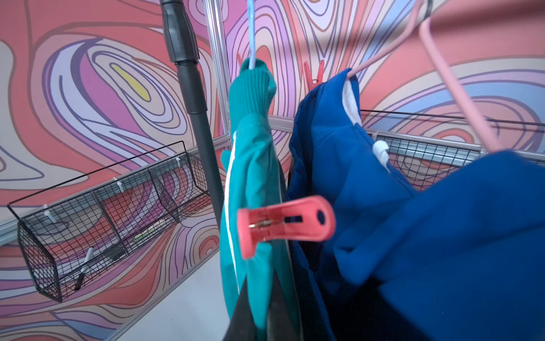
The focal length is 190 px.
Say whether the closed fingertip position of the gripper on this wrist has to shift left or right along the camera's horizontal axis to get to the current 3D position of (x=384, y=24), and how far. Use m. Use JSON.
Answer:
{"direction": "right", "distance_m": 0.221}

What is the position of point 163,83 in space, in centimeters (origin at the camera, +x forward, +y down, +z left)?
(52.2, -22.2, 27.2)

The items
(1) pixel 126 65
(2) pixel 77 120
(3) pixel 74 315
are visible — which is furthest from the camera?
(3) pixel 74 315

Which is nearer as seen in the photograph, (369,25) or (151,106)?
(369,25)

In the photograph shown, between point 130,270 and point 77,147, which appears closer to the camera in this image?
point 77,147

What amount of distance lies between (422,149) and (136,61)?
65.0 centimetres

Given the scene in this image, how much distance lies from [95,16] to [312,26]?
46.1 cm

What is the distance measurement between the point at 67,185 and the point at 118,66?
27.5 cm

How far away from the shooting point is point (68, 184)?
0.426m

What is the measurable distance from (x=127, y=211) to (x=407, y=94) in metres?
0.704

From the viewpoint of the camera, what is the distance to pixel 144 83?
1.604 ft

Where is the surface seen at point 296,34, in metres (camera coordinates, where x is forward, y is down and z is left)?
(0.458, -0.304, -0.080)

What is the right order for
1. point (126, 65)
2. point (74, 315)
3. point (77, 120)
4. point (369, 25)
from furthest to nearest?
point (74, 315) → point (126, 65) → point (77, 120) → point (369, 25)

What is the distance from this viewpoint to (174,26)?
201mm

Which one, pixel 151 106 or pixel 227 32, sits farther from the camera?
pixel 227 32

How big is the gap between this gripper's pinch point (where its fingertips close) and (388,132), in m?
0.408

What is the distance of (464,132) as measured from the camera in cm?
32.9

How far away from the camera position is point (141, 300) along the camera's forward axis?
628 millimetres

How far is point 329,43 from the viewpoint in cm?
41.9

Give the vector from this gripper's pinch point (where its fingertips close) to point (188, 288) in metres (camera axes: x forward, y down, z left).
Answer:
(0.536, 0.314, 0.250)

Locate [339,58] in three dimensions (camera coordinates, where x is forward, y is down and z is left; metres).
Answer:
(0.416, -0.229, -0.167)

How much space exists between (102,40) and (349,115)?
1.758 ft

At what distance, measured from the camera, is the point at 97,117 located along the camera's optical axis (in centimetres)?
43.8

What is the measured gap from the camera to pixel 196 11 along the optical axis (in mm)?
540

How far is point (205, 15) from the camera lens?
556mm

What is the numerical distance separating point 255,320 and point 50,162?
55.8 cm

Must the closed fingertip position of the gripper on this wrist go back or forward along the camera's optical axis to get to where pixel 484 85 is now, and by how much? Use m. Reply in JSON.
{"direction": "forward", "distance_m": 0.201}
